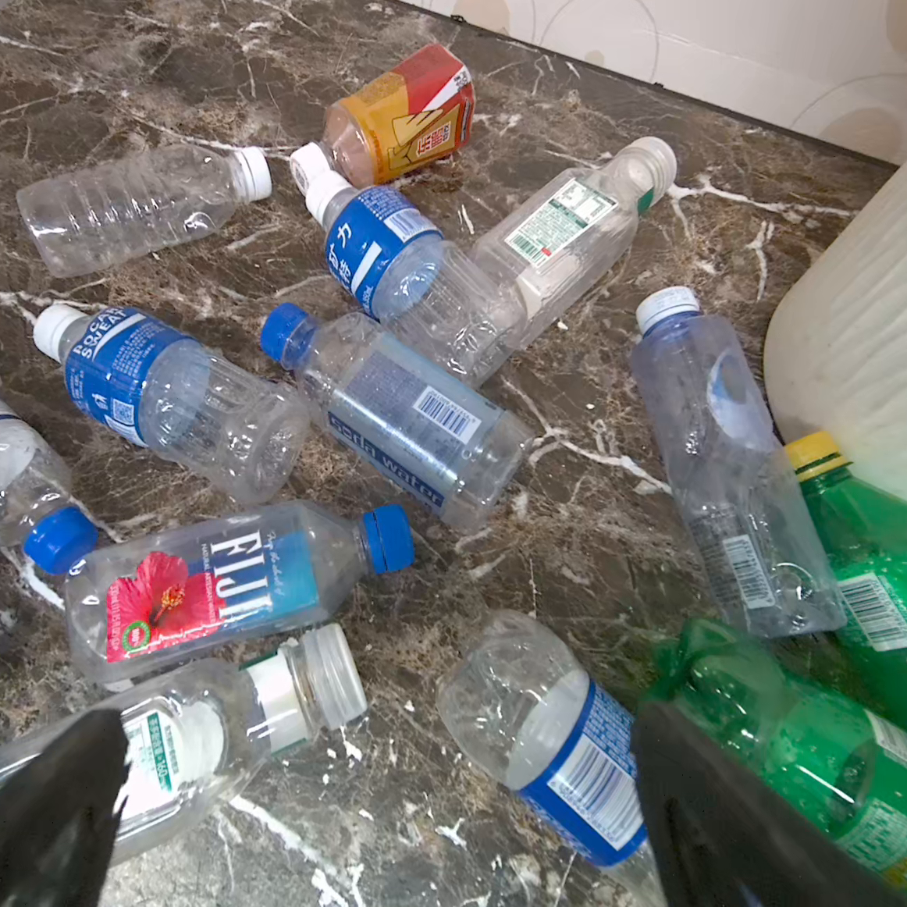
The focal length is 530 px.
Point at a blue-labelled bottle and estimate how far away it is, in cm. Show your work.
Location: (546, 741)
Edges: (533, 809), (622, 707)
Size in pixels = sqrt((622 - 533)^2 + (809 - 707)^2) = 135 px
Physical size: about 5.4 cm
Depth = focal length * physical size / size in pixels = 530 * 5.4 / 135 = 21.2 cm
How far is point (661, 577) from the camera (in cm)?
29.0
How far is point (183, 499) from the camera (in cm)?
30.9
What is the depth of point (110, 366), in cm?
27.1
